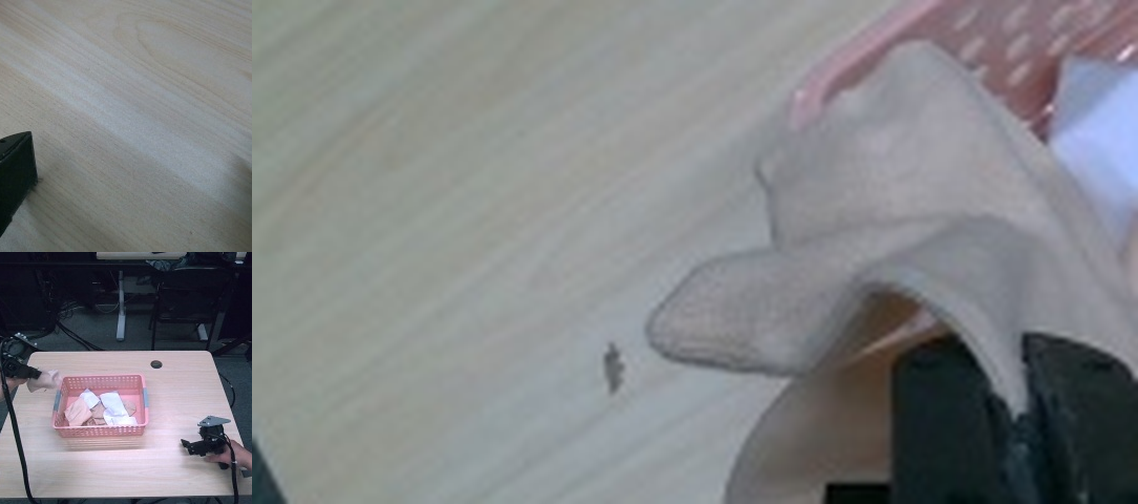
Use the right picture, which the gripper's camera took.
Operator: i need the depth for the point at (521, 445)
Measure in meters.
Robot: From the viewpoint of this photo, the point at (521, 445) is 0.353 meters away.
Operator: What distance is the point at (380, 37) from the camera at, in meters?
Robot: The point at (380, 37) has a depth from the camera of 0.414 meters.
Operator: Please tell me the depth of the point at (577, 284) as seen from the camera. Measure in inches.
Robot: The point at (577, 284) has a depth from the camera of 14.3 inches.
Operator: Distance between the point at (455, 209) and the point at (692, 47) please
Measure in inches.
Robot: As the crow flies, the point at (455, 209) to the point at (692, 47) is 3.7 inches.
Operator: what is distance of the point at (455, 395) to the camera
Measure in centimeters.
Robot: The estimated depth of the point at (455, 395) from the camera is 36.4 centimeters.
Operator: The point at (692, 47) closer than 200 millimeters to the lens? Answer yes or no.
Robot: no
